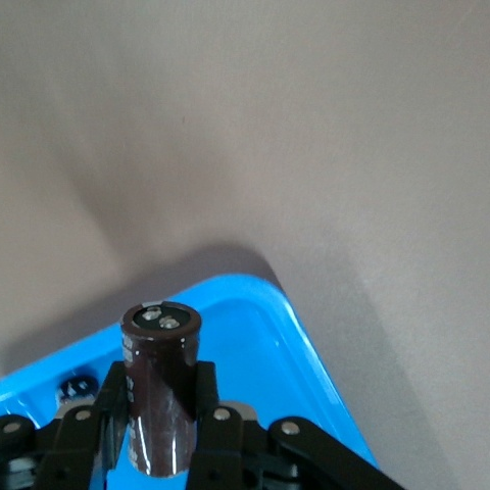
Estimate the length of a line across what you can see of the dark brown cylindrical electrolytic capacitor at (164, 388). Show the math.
Actual span ≈ 2.4 cm
Endpoints: (128, 388), (194, 388)
Apparent span = 194 − 128 = 66 px
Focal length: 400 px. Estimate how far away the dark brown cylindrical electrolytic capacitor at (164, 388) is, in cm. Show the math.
Depth = focal length × actual span ÷ apparent span = 400 × 2.4 ÷ 66 = 14.5 cm
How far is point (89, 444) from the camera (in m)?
0.10
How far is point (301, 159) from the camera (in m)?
0.23
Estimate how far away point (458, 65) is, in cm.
20.6
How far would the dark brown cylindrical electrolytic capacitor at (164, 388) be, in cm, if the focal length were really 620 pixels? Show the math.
Depth = focal length × actual span ÷ apparent span = 620 × 2.4 ÷ 66 = 22.5 cm
